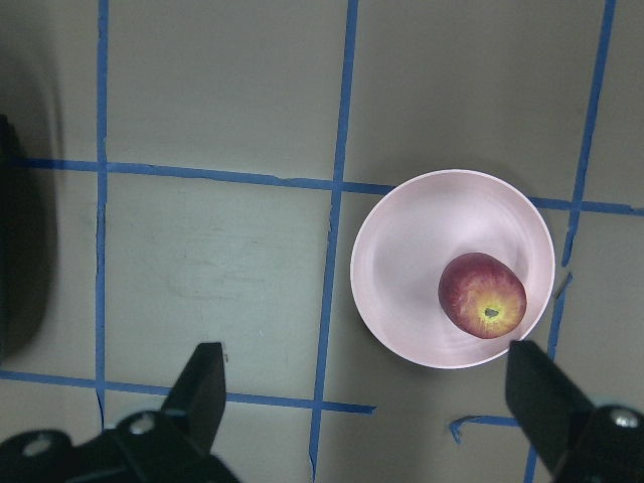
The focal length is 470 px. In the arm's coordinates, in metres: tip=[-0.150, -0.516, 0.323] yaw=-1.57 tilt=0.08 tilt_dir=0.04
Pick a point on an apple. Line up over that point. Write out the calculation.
Apple: pixel (481, 294)
Where the gripper would land: (350, 236)
Gap right in the picture ≈ 0.114 m
Gap up in the picture ≈ -0.043 m
Picture right, in the arm's axes = (cos(yaw), sin(yaw)) = (cos(-1.57), sin(-1.57)) = (0.001, -1.000)
Picture up, in the arm's axes = (-sin(yaw), cos(yaw)) = (1.000, 0.001)
Move = gap right × picture right + gap up × picture up = 0.114 × (0.001, -1.000) + (-0.043) × (1.000, 0.001) = (-0.043, -0.114) m
Target = tip + move = (-0.150, -0.516) + (-0.043, -0.114) = (-0.193, -0.630) m
Length of the move = √((-0.043)² + (-0.114)²) = 0.122 m
Lined up already (within 0.02 m)? 0.122 ≥ 0.02, so no
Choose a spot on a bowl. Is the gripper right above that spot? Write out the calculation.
Bowl: pixel (448, 213)
Where the gripper would land: (350, 236)
Gap right in the picture ≈ 0.098 m
Gap up in the picture ≈ 0.023 m
Picture right, in the arm's axes = (cos(yaw), sin(yaw)) = (cos(-1.57), sin(-1.57)) = (0.001, -1.000)
Picture up, in the arm's axes = (-sin(yaw), cos(yaw)) = (1.000, 0.001)
Move = gap right × picture right + gap up × picture up = 0.098 × (0.001, -1.000) + 0.023 × (1.000, 0.001) = (0.023, -0.098) m
Target = tip + move = (-0.150, -0.516) + (0.023, -0.098) = (-0.127, -0.614) m
Length of the move = √(0.023² + (-0.098)²) = 0.101 m
Lined up (within 0.02 m)? 0.101 ≥ 0.02, so no
